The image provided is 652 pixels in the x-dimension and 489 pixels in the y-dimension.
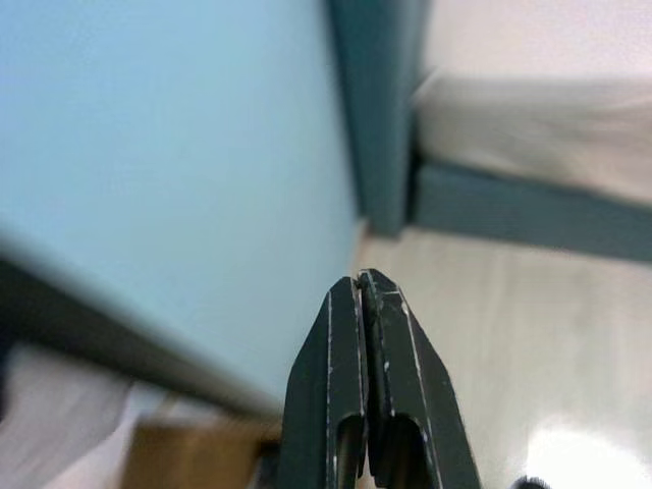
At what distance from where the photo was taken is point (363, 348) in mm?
78

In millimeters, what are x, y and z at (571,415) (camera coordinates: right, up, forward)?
(461, -328, 787)

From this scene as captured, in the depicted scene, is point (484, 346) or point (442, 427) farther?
point (484, 346)

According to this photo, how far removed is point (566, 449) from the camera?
0.76 m

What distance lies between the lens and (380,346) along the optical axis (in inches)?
2.97

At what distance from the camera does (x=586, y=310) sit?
86.4 centimetres

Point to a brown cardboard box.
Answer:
(188, 452)

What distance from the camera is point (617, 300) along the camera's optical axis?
2.818ft

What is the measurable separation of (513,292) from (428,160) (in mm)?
357

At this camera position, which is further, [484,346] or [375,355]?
[484,346]

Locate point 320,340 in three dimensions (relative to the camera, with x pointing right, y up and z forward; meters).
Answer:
(-0.002, -0.019, 0.081)

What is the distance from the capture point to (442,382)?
0.07 m

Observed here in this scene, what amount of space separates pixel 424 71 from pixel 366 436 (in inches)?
27.29

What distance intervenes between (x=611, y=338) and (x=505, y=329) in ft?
0.66

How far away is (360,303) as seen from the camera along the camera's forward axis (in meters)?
0.09

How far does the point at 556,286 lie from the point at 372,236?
41.8 centimetres

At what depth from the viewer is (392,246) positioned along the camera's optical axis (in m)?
1.02
